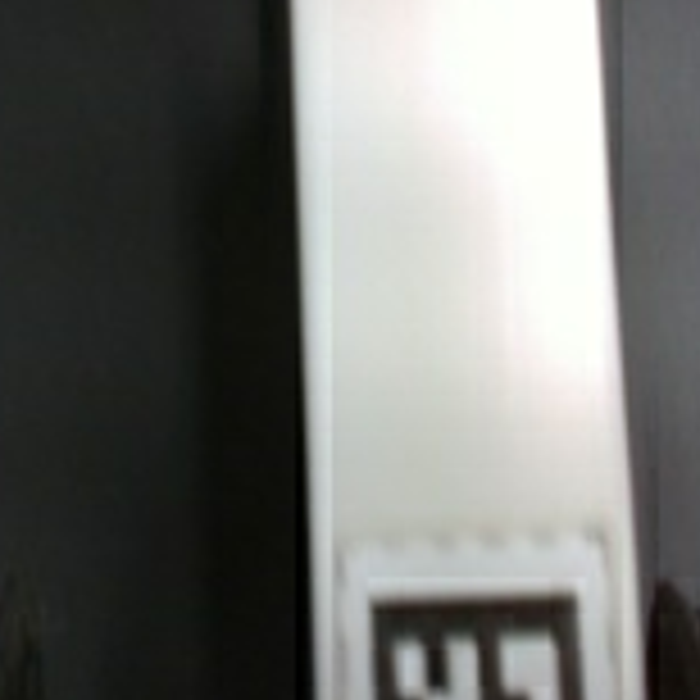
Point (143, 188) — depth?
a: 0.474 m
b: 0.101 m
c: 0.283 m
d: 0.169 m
b

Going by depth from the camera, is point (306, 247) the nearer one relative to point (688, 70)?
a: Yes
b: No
a

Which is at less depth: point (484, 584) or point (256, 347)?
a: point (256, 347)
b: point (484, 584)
b

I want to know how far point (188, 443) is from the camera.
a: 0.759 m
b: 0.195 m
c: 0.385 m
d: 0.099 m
d

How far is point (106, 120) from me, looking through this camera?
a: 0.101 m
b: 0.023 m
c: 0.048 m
a

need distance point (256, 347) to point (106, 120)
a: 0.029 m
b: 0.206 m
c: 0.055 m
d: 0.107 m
a

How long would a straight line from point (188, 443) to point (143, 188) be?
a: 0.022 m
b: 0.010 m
a

